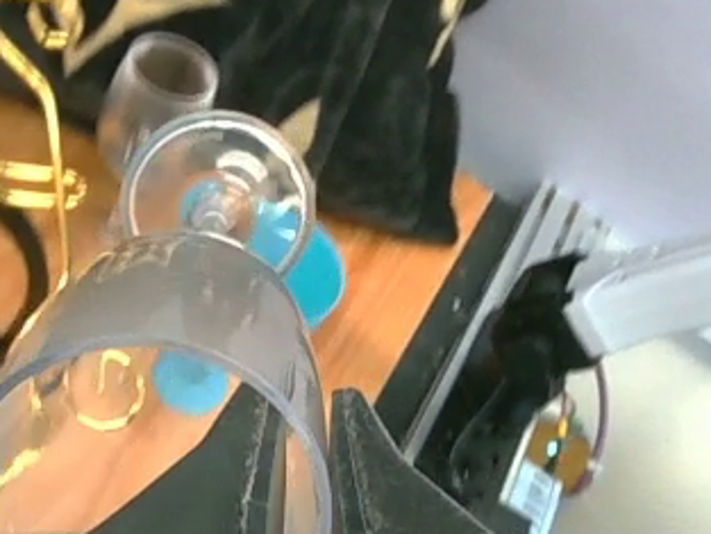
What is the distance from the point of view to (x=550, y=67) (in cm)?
88.8

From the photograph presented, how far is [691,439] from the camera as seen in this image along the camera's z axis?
2.782ft

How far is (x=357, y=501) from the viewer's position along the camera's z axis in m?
0.09

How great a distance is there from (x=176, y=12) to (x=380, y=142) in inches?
7.62

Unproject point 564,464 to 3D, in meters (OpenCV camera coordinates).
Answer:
(0.174, 0.165, 0.747)

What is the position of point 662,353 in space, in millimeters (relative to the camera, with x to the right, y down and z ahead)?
(307, 87, 905)

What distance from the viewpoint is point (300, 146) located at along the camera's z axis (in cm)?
69.1

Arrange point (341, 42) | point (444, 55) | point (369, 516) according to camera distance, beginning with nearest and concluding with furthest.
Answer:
point (369, 516)
point (341, 42)
point (444, 55)

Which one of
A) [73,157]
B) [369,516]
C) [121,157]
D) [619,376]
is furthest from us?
[619,376]

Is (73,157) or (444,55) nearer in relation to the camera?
(73,157)

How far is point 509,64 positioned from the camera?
2.953ft

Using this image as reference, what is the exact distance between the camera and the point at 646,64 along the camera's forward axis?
85.7 cm

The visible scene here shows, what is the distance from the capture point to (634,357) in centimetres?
88.2

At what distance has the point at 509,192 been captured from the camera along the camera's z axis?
990 mm

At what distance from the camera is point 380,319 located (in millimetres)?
760

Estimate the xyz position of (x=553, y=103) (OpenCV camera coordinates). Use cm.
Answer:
(19.9, -16.5, 91.0)

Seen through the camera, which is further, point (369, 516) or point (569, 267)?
point (569, 267)

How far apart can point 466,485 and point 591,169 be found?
1.332 ft

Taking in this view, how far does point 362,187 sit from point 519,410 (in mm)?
220

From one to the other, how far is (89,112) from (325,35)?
19.9 centimetres

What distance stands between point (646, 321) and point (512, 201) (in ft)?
1.27

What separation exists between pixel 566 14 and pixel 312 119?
319mm

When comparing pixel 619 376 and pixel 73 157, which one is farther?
pixel 619 376
